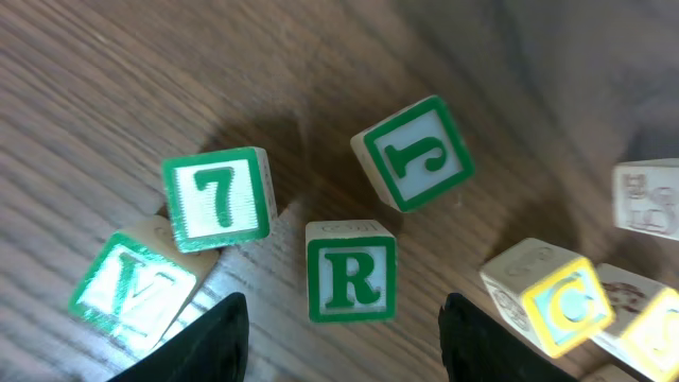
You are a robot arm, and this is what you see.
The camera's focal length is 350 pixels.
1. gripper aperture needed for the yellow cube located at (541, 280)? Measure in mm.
41 mm.
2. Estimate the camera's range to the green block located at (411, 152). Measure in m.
0.113 m.
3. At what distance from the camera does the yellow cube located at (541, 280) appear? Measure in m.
0.124 m.
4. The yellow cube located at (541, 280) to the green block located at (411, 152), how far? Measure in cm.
6.8 cm.
